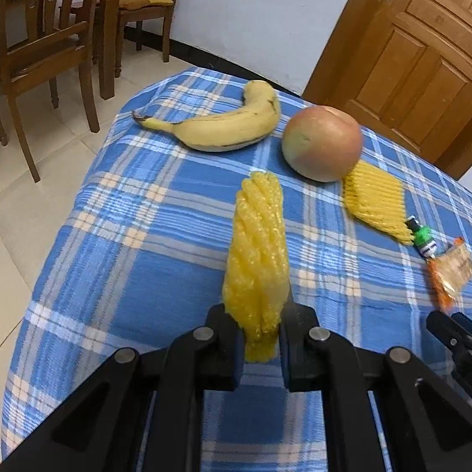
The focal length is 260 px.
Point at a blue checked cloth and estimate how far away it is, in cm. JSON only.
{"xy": [133, 270], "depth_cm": 13.4}
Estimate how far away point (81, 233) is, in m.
0.132
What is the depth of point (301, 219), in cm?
19.8
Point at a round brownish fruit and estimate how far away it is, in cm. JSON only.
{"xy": [321, 138], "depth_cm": 18.7}
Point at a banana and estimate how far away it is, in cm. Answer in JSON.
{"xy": [241, 127], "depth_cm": 19.9}
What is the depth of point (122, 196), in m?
0.158
